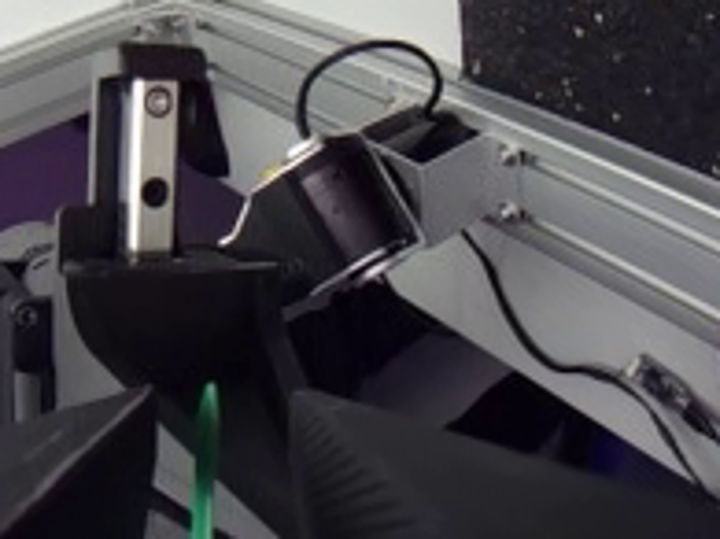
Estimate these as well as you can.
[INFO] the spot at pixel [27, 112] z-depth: 698 millimetres
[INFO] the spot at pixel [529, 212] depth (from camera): 501 millimetres
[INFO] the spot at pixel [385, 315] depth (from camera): 1464 millimetres
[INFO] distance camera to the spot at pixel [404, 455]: 78 millimetres
